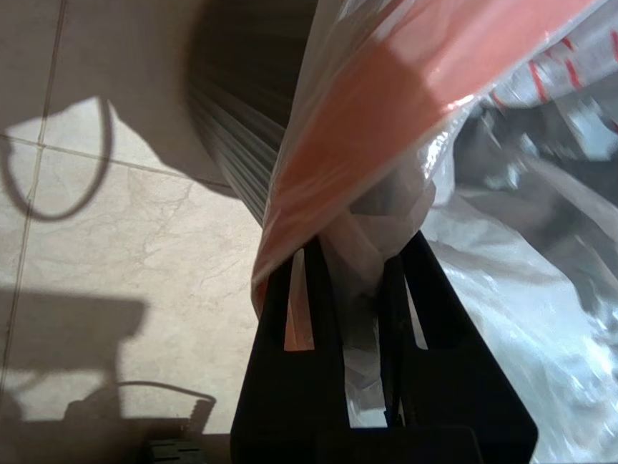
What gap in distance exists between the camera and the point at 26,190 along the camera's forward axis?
14.06 inches

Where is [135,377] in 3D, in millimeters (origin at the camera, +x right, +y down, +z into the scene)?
(-182, 151, 480)

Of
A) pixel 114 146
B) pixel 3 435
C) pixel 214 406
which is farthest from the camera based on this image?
pixel 214 406

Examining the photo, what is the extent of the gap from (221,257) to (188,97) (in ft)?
0.51

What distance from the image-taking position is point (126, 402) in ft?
1.61

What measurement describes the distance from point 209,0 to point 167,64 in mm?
57

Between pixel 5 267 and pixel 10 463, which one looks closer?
pixel 5 267

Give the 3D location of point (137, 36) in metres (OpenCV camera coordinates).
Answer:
(-0.125, -0.143, 0.335)

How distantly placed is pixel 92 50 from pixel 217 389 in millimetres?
372

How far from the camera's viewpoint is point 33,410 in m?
0.46

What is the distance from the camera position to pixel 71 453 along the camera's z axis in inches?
19.56

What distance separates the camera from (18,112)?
0.33 meters

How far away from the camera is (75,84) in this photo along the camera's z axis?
0.34m

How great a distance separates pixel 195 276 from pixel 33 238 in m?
0.14

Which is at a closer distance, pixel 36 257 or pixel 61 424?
pixel 36 257

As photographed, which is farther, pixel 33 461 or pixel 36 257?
pixel 33 461

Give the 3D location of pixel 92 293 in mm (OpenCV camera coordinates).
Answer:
(-198, 56, 418)

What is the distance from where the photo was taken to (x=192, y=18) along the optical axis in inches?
13.50

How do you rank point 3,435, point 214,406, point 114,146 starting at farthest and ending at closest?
point 214,406, point 3,435, point 114,146

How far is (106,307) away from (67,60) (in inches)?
8.64

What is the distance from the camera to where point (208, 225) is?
1.401ft

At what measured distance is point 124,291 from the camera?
16.89 inches

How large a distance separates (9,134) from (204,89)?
0.477 feet
